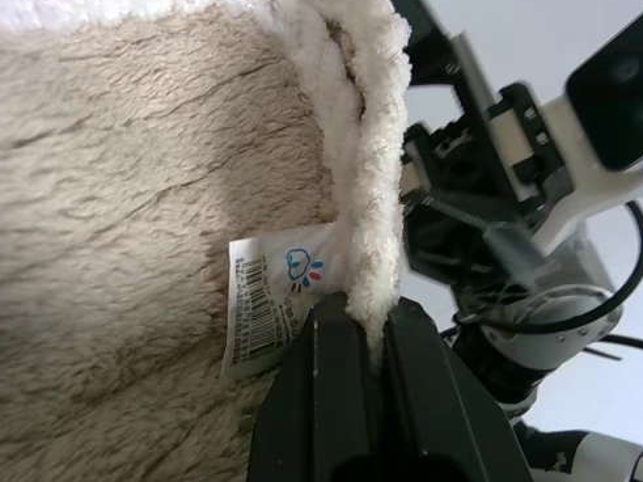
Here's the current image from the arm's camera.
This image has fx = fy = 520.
Of the surface at [354, 7] and the surface at [85, 24], the shallower in depth is the surface at [85, 24].
The surface at [33, 404] has a depth from the camera of 3.0 inches.
Along the camera's viewing axis, the surface at [144, 368] is 3.5 inches out.
Seen from the camera, the surface at [245, 333] lies at a depth of 3.8 inches.
A string stretched from the surface at [245, 333] to the surface at [354, 7] would measure 2.9 inches.
The z-distance from the camera to the surface at [455, 396] is 2.7 inches.
The range from the camera to the surface at [210, 174] is 4.3 inches.
Measured point to point, the surface at [455, 396] and the surface at [85, 24] are 3.6 inches apart.
